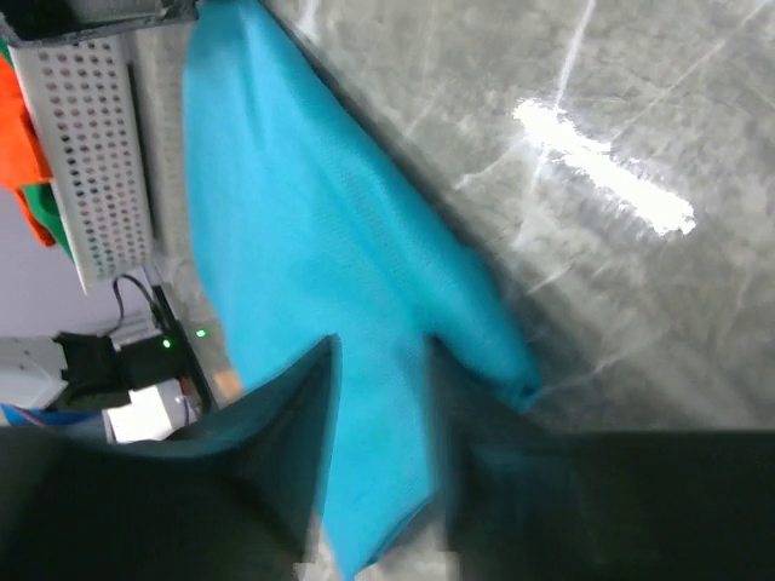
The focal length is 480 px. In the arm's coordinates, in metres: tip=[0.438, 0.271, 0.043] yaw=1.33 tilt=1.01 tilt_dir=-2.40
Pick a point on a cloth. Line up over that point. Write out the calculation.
Cloth: pixel (316, 242)
Where the gripper would land: (401, 339)
Error right in the picture ~ -0.049 m
Error up in the picture ~ 0.021 m
Picture right, in the arm's axes = (cos(yaw), sin(yaw)) = (cos(1.33), sin(1.33)) = (0.238, 0.971)
Picture up, in the arm's axes = (-sin(yaw), cos(yaw)) = (-0.971, 0.238)
Move = error right * picture right + error up * picture up = -0.049 * (0.238, 0.971) + 0.021 * (-0.971, 0.238) = (-0.032, -0.043) m
Goal = tip + move = (0.438, 0.271) + (-0.032, -0.043) = (0.406, 0.228) m
Distance to move = sqrt((-0.032)**2 + (-0.043)**2) = 0.054 m
Lined up before moving (within 0.02 m)? 0.054 >= 0.02, so no
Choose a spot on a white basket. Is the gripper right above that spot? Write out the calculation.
White basket: pixel (76, 87)
Where the gripper would land: (401, 339)
Error right in the picture ~ -0.430 m
Error up in the picture ~ 0.081 m
Picture right, in the arm's axes = (cos(yaw), sin(yaw)) = (cos(1.33), sin(1.33)) = (0.238, 0.971)
Picture up, in the arm's axes = (-sin(yaw), cos(yaw)) = (-0.971, 0.238)
Move = error right * picture right + error up * picture up = -0.430 * (0.238, 0.971) + 0.081 * (-0.971, 0.238) = (-0.181, -0.398) m
Goal = tip + move = (0.438, 0.271) + (-0.181, -0.398) = (0.257, -0.127) m
Distance to move = sqrt((-0.181)**2 + (-0.398)**2) = 0.437 m
Lined up (within 0.02 m)? 0.437 >= 0.02, so no
